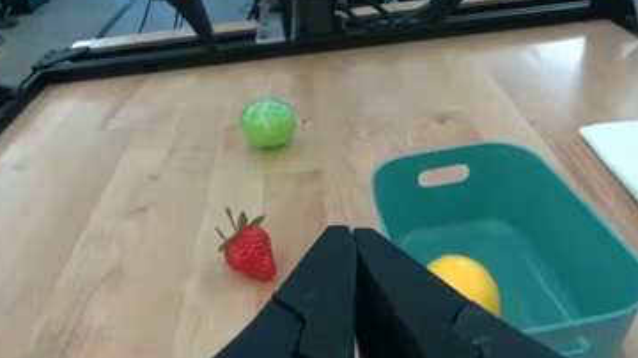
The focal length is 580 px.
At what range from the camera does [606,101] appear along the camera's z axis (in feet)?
1.741

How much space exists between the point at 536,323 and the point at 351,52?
0.470 metres

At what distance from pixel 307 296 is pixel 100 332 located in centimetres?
31.3

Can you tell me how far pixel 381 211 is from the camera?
0.366 metres

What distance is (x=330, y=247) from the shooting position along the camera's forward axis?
0.317ft

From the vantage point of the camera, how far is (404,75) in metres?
0.635

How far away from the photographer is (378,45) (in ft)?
2.367

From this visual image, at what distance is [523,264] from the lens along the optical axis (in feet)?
1.157

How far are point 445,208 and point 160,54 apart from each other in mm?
495

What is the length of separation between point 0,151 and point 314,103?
1.079 feet

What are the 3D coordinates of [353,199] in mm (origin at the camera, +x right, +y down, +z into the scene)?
(26, 15, 443)

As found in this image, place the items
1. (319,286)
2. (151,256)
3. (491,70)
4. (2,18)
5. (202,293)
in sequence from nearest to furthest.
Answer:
(319,286)
(202,293)
(151,256)
(491,70)
(2,18)

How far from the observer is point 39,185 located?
51.1 cm

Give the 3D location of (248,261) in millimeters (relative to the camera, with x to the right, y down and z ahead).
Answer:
(-45, 52, 368)

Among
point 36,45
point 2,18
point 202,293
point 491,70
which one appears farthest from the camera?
point 2,18

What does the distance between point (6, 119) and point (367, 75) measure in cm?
41.3

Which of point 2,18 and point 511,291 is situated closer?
point 511,291

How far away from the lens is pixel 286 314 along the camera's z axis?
72 mm

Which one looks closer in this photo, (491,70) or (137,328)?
(137,328)

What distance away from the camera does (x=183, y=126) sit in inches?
23.03

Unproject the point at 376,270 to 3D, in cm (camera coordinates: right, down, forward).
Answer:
(0.9, 1.4, 8.7)

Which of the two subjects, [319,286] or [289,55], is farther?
[289,55]

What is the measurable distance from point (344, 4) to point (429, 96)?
0.225m
